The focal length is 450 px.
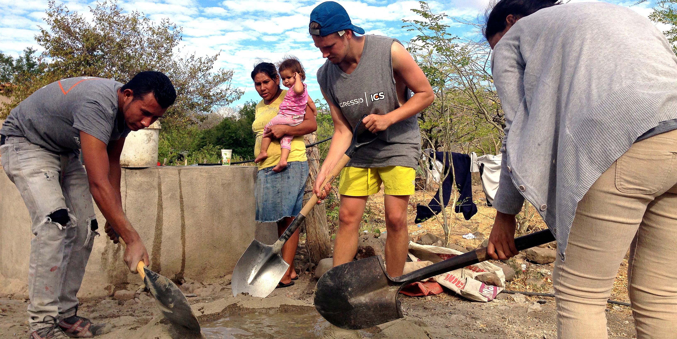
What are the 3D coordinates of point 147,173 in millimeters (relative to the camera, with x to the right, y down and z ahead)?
(-1515, 32, 3551)

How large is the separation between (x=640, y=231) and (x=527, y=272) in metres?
2.54

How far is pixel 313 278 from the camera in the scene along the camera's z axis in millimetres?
3828

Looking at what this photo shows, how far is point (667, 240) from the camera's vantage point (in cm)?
148

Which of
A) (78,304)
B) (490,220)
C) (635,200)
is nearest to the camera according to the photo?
(635,200)

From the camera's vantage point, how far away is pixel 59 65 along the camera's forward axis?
395 inches

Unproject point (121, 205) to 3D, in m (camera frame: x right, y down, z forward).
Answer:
(-1.32, 0.22, 2.72)

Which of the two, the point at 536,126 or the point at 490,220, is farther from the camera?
the point at 490,220

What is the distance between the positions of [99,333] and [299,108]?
2.15 metres

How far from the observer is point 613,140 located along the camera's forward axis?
4.22 feet

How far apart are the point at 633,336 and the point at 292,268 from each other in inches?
95.9

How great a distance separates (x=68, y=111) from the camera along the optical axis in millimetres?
2465

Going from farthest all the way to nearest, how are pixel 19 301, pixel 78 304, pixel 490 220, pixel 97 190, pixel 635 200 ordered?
pixel 490 220 → pixel 19 301 → pixel 78 304 → pixel 97 190 → pixel 635 200

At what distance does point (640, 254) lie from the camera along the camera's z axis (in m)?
1.56

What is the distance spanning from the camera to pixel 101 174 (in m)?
2.32

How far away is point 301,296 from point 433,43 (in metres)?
2.87

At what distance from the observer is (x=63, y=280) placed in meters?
2.63

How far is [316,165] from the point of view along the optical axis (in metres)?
4.20

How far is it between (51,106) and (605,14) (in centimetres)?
271

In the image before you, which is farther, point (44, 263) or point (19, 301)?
point (19, 301)

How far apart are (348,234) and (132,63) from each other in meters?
10.1

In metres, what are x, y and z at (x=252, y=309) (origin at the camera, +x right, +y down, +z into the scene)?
(-0.59, 0.97, 3.09)
